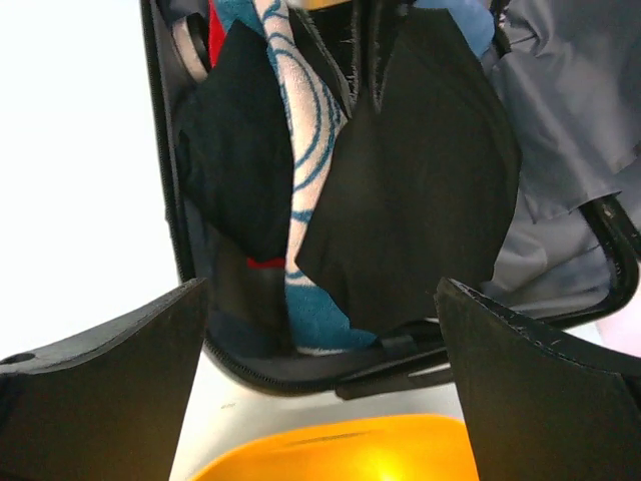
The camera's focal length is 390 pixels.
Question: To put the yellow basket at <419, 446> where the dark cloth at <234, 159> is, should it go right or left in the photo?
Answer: left

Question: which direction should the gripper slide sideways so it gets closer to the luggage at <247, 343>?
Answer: left

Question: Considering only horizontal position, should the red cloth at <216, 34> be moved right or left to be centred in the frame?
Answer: right

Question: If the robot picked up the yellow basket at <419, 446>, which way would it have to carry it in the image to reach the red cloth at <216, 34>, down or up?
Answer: up

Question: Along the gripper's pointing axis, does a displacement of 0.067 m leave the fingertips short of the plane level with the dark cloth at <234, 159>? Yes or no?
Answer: yes

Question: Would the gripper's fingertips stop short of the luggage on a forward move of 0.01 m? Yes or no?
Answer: yes

